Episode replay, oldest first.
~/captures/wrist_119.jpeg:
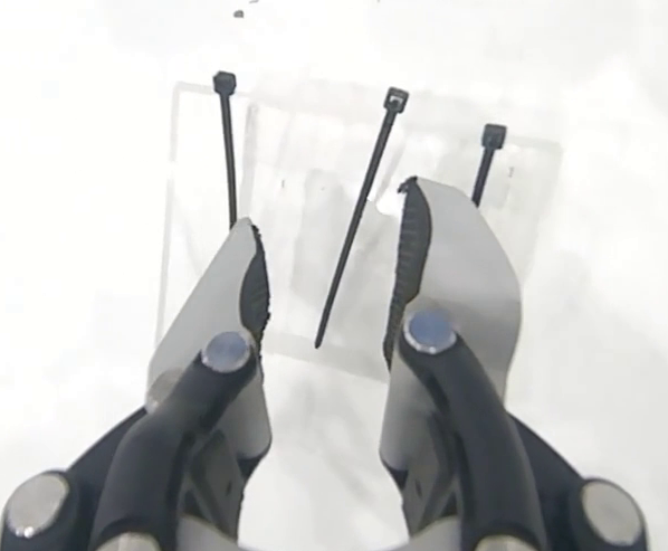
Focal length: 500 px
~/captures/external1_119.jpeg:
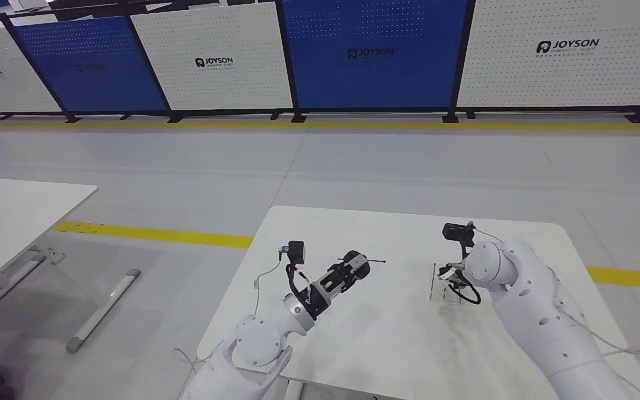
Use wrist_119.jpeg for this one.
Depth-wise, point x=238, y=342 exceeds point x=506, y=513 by 0.027 metres.
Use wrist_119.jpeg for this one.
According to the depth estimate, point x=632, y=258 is 0.146 metres from the camera.
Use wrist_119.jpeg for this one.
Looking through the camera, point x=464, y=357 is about 0.084 metres away.
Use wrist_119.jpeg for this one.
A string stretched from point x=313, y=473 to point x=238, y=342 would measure 0.130 metres.
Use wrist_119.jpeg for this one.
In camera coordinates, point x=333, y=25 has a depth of 0.145 metres.
